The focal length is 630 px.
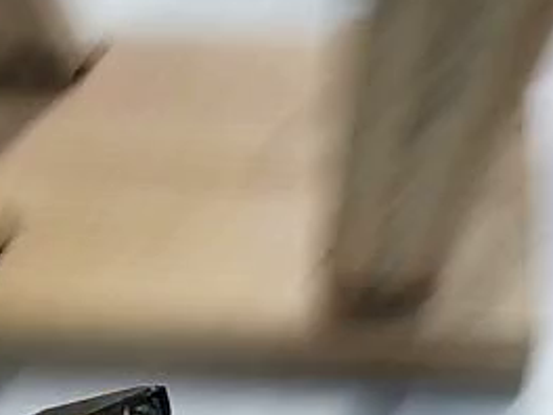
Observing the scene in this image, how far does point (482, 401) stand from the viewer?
17.9cm

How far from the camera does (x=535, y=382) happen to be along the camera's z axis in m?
0.180

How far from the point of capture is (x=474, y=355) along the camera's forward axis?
178 millimetres

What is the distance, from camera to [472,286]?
0.192 metres

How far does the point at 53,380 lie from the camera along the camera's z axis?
0.212 metres
